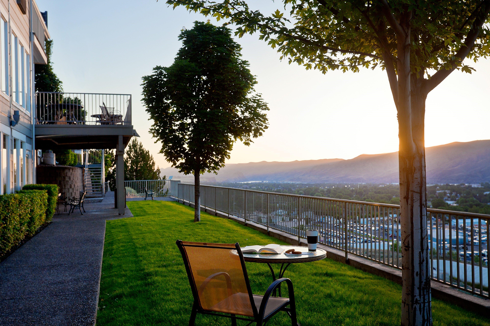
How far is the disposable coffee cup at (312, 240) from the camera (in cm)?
371.1
